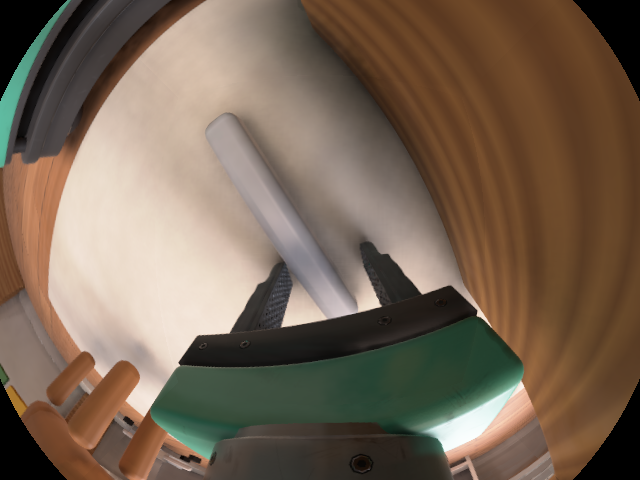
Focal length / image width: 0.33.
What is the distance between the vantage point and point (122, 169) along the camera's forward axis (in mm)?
158

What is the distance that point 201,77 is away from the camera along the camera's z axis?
0.445 ft

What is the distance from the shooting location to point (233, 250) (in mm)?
182

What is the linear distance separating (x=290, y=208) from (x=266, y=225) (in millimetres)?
21

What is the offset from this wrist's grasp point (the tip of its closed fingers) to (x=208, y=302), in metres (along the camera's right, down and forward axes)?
(-0.125, 0.046, 0.015)

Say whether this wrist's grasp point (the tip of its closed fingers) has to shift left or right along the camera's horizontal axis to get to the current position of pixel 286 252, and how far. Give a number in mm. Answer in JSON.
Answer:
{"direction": "left", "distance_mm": 29}

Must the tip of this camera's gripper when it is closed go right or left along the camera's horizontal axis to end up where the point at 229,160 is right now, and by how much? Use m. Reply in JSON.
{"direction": "left", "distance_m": 0.068}

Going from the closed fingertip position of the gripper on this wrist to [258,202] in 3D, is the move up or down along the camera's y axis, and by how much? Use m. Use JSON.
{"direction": "up", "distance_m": 0.048}

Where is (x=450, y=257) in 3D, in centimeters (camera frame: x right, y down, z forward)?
(13.0, 1.7, 18.2)

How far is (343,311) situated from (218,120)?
17.7cm

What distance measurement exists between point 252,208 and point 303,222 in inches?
1.51

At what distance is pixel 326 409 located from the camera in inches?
1.45

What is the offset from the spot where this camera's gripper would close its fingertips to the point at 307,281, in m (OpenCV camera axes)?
(-0.014, 0.009, -0.028)

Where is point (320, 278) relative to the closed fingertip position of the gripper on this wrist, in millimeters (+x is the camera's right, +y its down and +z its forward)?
(-4, 7, -29)

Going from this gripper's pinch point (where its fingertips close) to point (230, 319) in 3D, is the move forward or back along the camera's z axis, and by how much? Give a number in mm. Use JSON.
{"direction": "forward", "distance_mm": 20}

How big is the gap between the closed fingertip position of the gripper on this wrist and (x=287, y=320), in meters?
0.073

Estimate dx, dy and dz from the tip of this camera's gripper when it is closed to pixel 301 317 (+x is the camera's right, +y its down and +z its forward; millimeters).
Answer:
(-23, 56, 16)

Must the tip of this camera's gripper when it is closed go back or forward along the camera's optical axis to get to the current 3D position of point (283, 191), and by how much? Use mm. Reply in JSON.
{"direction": "back", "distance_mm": 39}

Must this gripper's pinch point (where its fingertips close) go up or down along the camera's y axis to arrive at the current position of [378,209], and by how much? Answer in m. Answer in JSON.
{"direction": "up", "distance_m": 0.048}

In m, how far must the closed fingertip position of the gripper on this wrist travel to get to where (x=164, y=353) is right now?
0.297
